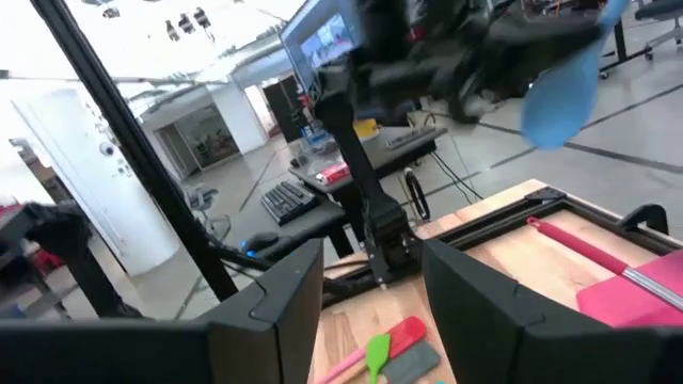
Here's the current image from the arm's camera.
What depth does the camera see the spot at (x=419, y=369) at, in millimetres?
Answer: 509 millimetres
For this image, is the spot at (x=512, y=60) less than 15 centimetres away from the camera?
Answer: no
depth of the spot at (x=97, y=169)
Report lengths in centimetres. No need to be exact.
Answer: 379 centimetres
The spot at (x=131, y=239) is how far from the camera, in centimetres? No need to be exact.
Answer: 404 centimetres
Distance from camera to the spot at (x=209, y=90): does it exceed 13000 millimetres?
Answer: no
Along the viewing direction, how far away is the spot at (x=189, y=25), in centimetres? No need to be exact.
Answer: 480 centimetres
